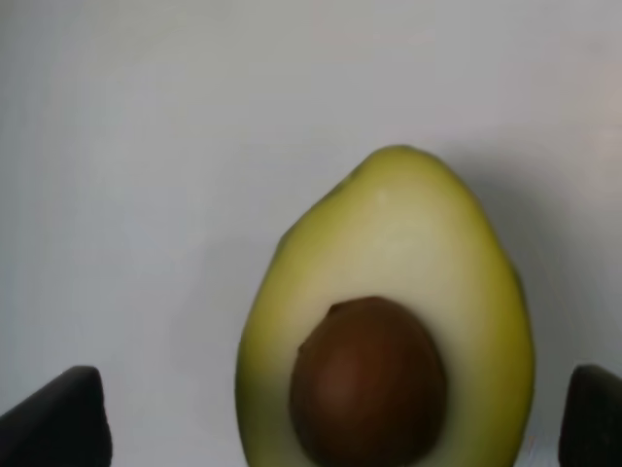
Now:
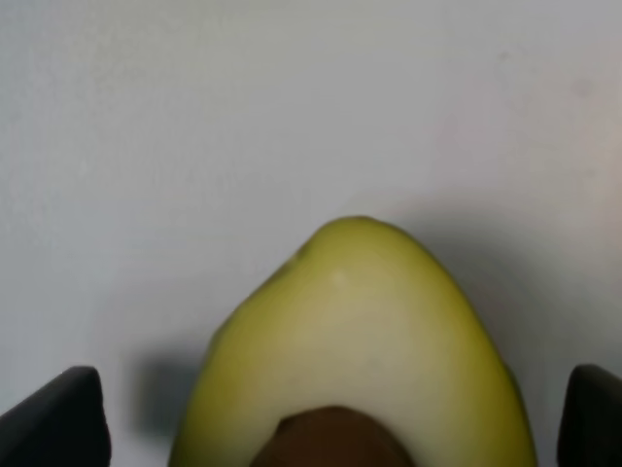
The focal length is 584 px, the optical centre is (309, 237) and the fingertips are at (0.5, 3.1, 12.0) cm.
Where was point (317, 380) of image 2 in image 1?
[362, 274]
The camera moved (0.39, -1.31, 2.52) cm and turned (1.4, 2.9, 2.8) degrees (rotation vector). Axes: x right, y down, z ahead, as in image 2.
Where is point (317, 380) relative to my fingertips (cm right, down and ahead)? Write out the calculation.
In image 1: (362, 274)
Lens distortion: small
Without the rotation = (362, 274) rotated by (-1.4, -2.9, -2.8) degrees = (334, 286)
Shift in y = 286 − 380 = -94 px
Pixels from centre = 286 − 237 = 49 px
Depth = (focal length × move down − pixels from centre × move ahead) / shift = (584 × (-1.31) − 49 × 2.52) / (-94) = (-765.04 − 123.48) / (-94) = -888.52 / (-94) = 9.5 cm
Right of the camera = (x − centre x) × depth / focal length = (317 − 309) × 9.5 / 584 = 0.1 cm
Down from the camera = (y − centre y) × depth / focal length = (380 − 237) × 9.5 / 584 = 2.3 cm
From the fingertips = (right, down, depth) − fingertips = (0.1, 2.3, 9.5) − (0.5, 3.1, 12.0) = (-0.4, -0.8, -2.5) cm
Would closing now pinch that exact spot? maybe
